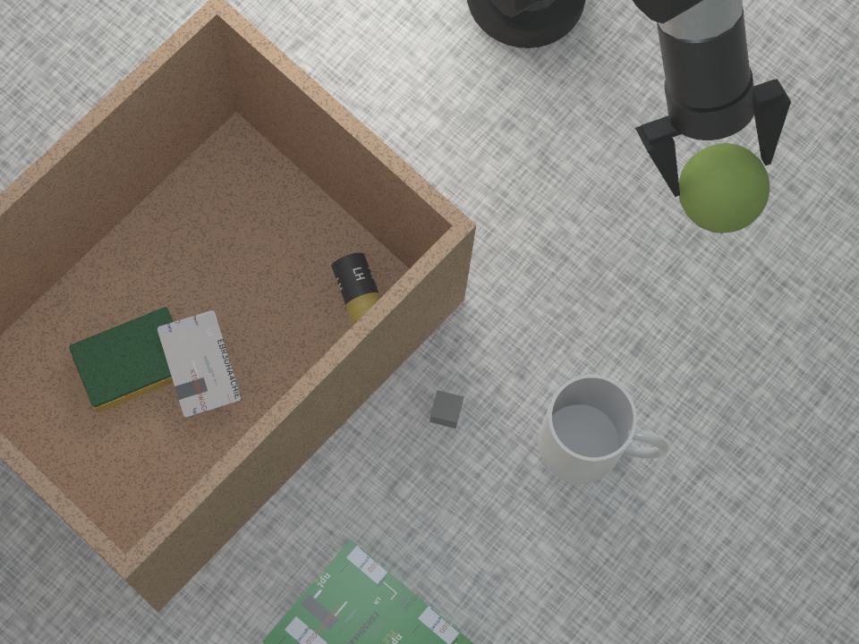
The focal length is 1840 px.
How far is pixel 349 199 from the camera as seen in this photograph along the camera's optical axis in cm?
169.0

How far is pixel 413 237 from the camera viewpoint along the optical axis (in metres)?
1.62

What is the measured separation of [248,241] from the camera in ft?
5.66

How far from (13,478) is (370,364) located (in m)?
0.35

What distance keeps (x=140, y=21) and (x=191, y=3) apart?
2.07 inches

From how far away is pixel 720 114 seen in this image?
1482 millimetres

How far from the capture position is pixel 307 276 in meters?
1.72

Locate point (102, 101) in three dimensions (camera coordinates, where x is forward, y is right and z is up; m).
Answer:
(1.526, -0.272, 0.183)

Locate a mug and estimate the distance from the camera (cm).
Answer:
(592,430), 168.3 cm

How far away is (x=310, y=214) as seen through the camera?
173.3 centimetres

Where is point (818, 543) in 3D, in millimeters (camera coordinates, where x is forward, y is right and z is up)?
(1665, 352, -201)

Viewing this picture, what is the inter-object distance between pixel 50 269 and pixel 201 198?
16.0 centimetres

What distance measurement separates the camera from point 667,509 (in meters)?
1.67

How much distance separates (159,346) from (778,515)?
58.3 centimetres

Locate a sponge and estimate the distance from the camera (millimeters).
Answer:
[123,360], 1660 millimeters

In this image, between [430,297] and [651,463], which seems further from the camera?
[651,463]

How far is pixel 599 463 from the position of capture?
1.59 m

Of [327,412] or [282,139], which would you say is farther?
[282,139]

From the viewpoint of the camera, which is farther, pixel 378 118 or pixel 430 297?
pixel 378 118
